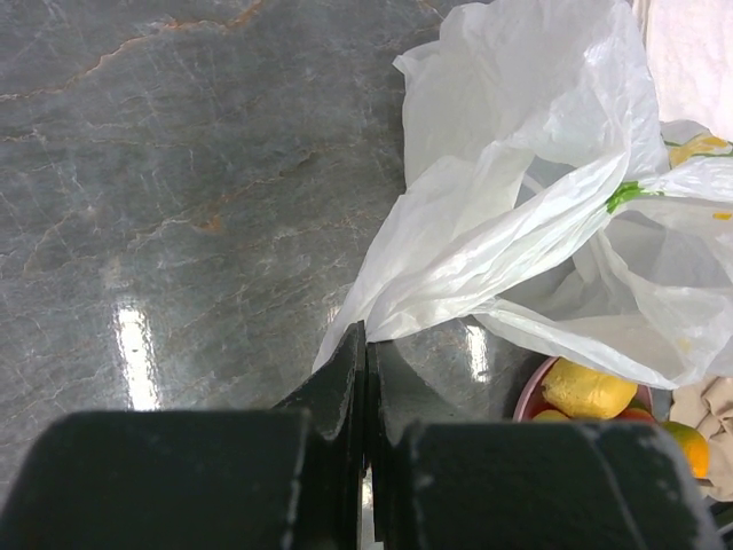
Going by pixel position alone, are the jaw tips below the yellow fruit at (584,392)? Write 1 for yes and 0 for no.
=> 0
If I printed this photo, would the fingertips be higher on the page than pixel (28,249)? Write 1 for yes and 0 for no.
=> 0
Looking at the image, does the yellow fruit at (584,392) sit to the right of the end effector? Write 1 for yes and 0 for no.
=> 1
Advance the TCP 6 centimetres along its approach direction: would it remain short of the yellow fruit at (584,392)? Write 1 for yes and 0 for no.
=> 1
